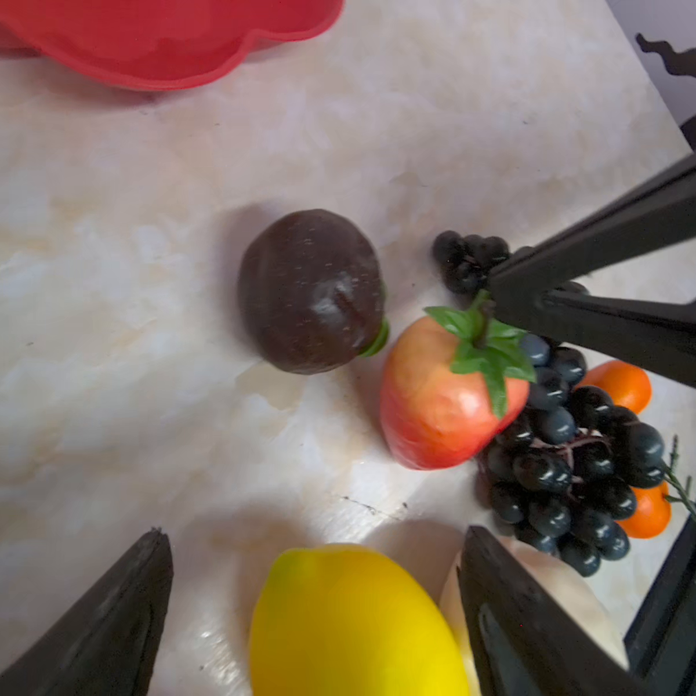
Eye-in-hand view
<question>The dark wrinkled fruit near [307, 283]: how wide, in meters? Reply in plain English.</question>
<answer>A grasp on the dark wrinkled fruit near [307, 283] requires a jaw opening of about 0.055 m.</answer>
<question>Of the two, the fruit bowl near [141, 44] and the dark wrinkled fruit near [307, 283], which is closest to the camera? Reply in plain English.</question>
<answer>Of the fruit bowl near [141, 44] and the dark wrinkled fruit near [307, 283], the lower depth value goes to the dark wrinkled fruit.</answer>
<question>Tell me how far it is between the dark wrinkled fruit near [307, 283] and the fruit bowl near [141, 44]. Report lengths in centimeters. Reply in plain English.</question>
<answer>Straight-line distance, the dark wrinkled fruit near [307, 283] to the fruit bowl near [141, 44]: 15.4 cm.</answer>
